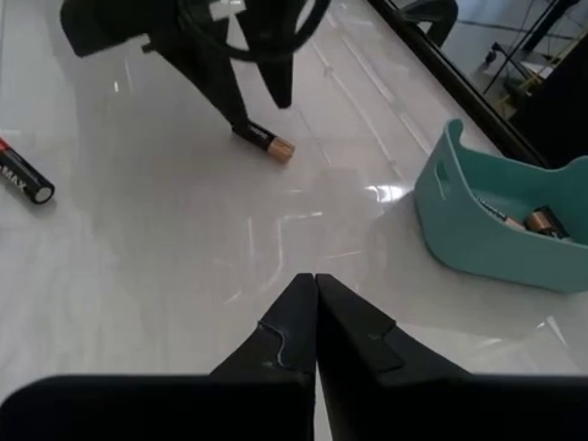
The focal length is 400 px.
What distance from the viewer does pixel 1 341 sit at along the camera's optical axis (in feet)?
0.540

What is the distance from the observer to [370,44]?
468mm

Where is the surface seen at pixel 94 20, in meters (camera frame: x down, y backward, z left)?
(-0.096, -0.184, 0.095)

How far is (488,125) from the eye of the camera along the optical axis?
16.48 inches

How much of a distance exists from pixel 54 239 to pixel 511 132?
16.19 inches

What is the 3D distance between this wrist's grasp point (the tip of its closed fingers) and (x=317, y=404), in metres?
0.109

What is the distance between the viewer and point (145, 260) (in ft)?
0.690

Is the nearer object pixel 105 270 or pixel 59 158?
pixel 105 270

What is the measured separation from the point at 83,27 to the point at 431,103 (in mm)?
345

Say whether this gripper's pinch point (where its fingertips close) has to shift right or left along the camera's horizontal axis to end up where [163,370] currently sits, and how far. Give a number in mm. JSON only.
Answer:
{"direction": "left", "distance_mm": 65}

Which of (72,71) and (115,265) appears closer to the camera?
(115,265)

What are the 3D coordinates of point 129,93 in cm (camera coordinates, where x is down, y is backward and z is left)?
(-9.4, -28.8, 12.3)

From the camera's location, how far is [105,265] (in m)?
0.202

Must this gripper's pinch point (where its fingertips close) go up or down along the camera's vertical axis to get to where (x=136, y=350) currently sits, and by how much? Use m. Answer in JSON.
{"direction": "down", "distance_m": 0.042}

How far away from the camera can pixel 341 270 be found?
24.9 centimetres

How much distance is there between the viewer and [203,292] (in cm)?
21.1

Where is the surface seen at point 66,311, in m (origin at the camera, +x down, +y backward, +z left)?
(0.043, -0.181, 0.108)

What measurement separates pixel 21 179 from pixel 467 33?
359.2 centimetres

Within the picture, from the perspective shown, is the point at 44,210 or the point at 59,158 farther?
the point at 59,158

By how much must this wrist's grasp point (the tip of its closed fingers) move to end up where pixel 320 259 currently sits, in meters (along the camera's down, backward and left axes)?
(0.005, -0.140, -0.011)

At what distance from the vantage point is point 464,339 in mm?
246

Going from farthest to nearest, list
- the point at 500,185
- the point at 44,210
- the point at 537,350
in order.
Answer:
the point at 500,185
the point at 537,350
the point at 44,210

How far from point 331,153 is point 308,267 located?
0.114 meters

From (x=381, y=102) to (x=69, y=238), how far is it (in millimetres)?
306

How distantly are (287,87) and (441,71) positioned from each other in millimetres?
266

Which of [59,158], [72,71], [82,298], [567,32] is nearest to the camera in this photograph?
[82,298]

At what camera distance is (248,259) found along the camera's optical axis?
0.762 ft
